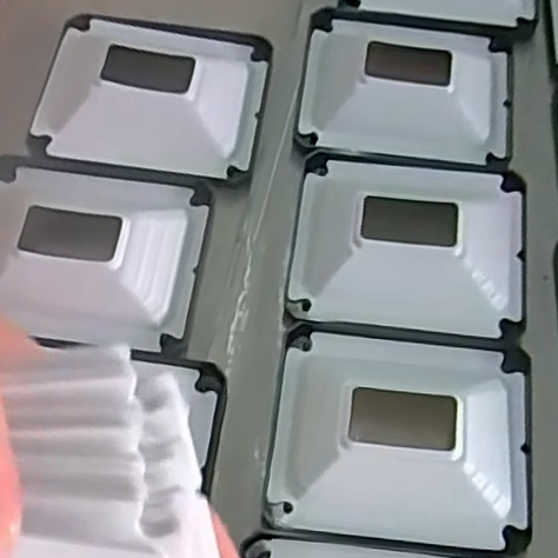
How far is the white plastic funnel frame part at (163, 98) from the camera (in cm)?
27.8
